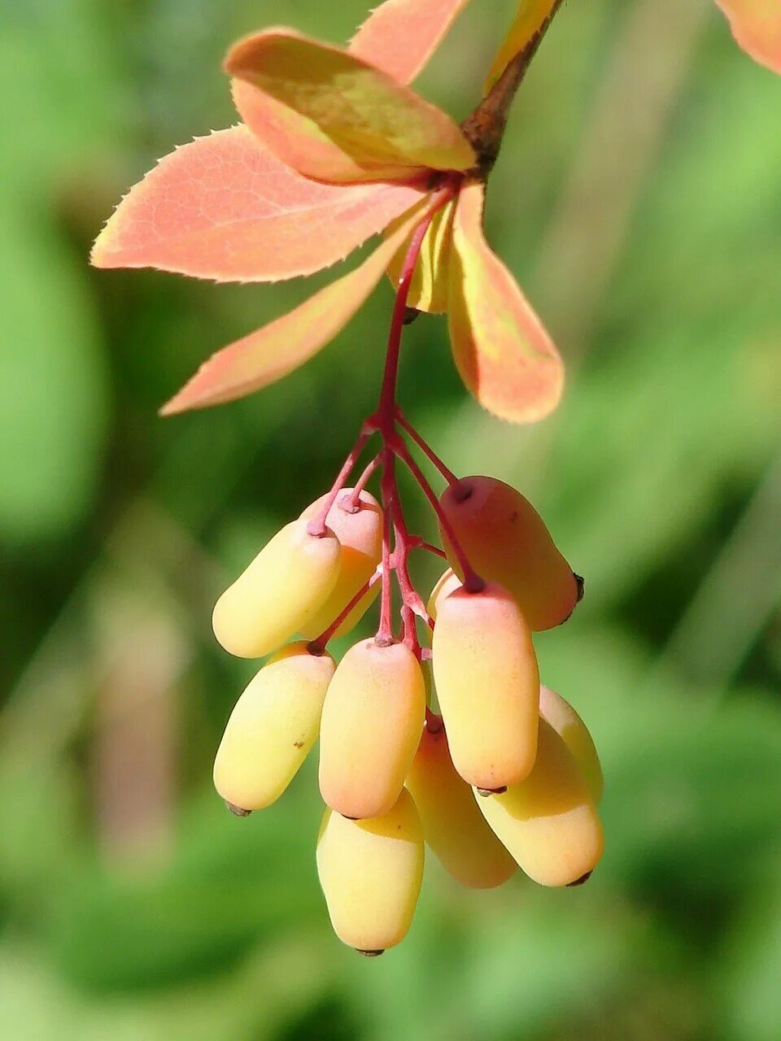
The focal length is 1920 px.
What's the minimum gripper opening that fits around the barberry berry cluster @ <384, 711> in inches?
0.7
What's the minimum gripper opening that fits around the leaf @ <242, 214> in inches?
0.3
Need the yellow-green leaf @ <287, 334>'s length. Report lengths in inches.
0.6
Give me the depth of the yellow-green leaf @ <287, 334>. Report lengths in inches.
3.4
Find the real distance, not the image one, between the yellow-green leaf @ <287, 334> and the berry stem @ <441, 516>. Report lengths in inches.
0.6
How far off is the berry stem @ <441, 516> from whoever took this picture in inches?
3.8
